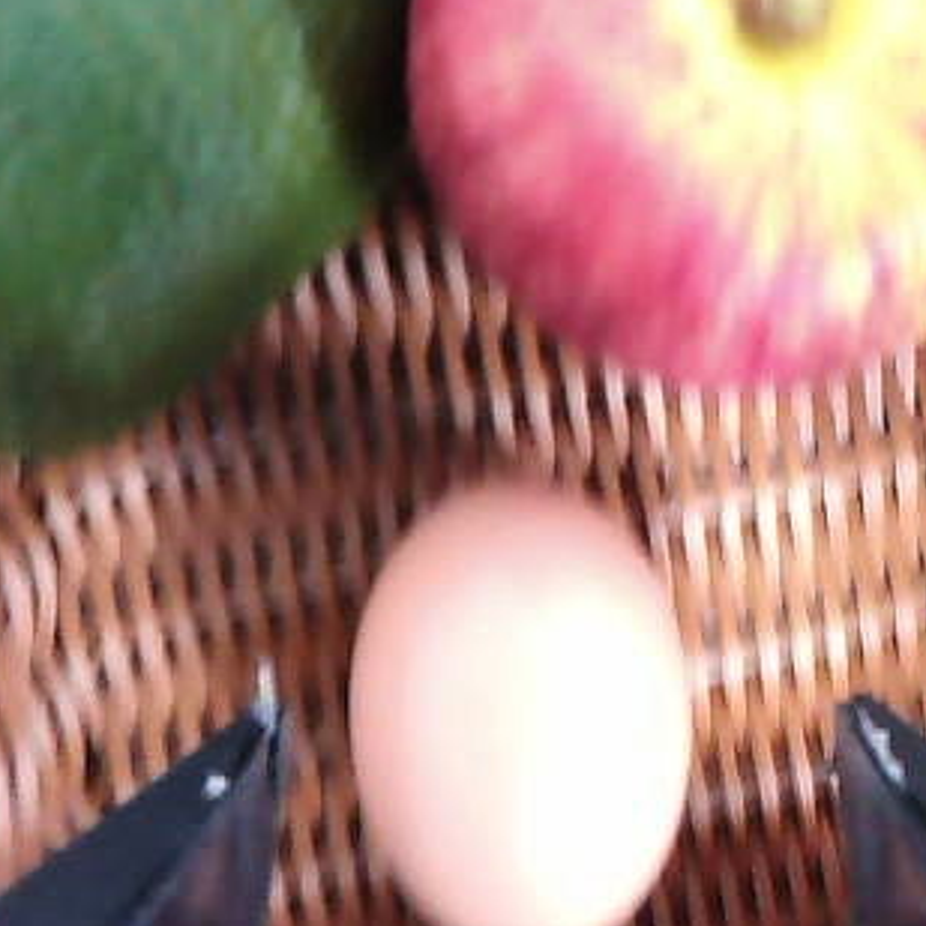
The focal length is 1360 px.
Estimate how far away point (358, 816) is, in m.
0.201
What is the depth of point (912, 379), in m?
0.189
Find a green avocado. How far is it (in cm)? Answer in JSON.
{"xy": [106, 115], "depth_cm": 13.0}
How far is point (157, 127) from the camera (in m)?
0.132
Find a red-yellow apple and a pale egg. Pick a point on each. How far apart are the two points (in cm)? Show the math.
Red-yellow apple: at (759, 10), depth: about 11.4 cm
Pale egg: at (519, 684), depth: about 15.6 cm
Difference in the image plane: about 6.8 cm
Depth difference = 15.6 - 11.4 = 4.2 cm
Straight-line distance = sqrt(difference in the image plane^2 + depth difference^2) = sqrt(6.8^2 + 4.2^2) = 8.0 cm
